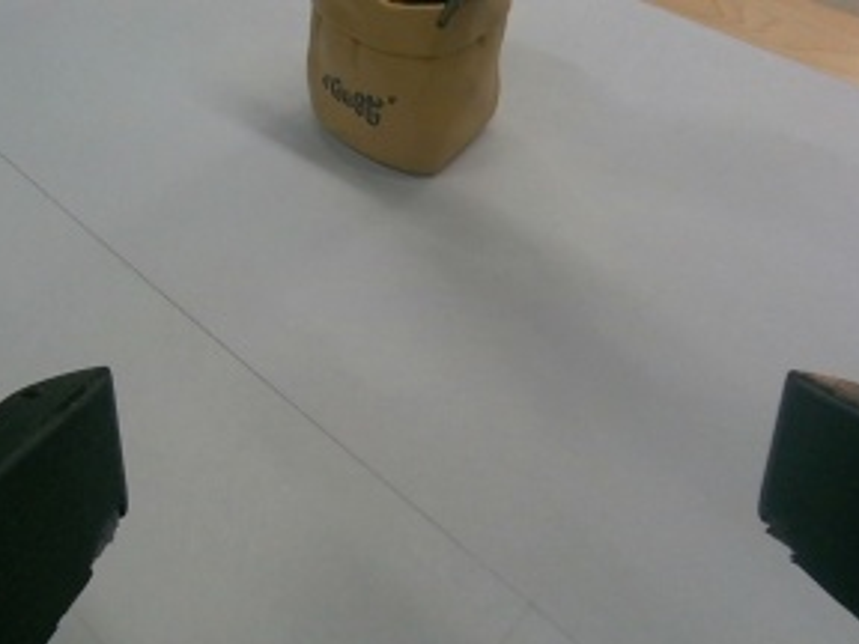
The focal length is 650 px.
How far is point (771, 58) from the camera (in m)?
0.327
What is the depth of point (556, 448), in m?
0.218
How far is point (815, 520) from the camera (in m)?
0.082
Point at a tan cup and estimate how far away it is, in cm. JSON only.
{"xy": [401, 81], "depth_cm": 24.7}
